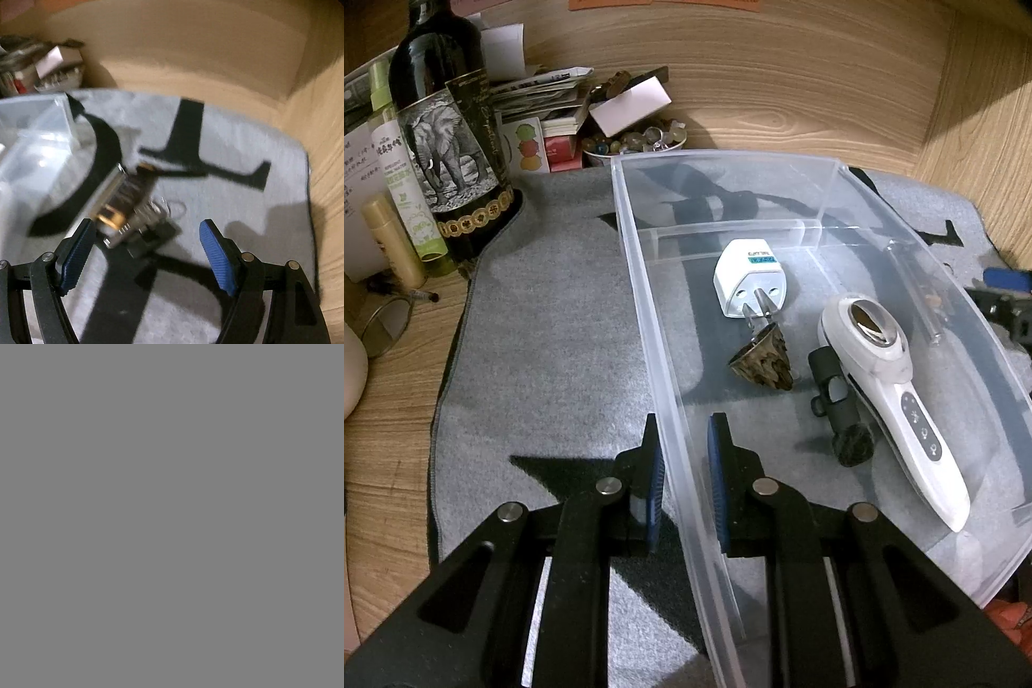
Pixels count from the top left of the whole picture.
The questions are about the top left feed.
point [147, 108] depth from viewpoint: 263 millimetres
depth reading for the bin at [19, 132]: 184 millimetres
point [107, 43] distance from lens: 258 millimetres
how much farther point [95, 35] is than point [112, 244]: 107 millimetres
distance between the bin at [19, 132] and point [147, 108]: 211 millimetres
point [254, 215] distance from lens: 174 millimetres
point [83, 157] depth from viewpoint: 191 millimetres
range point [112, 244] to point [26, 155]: 181 millimetres
